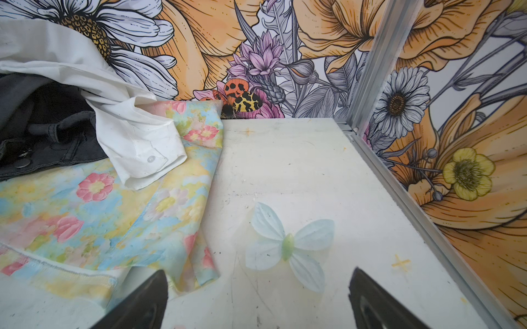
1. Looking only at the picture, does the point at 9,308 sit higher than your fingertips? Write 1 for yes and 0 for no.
0.
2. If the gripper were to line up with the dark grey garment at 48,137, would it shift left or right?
Left.
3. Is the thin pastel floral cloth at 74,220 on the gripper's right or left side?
Left.
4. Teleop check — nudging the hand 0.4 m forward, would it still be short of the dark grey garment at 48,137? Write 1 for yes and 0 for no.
0
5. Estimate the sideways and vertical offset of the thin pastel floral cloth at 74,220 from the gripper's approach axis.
22.3 cm to the left; 6.0 cm down.
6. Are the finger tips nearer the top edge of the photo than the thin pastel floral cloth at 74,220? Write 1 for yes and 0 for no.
0.
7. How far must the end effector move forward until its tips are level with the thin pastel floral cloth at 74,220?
11.8 cm.
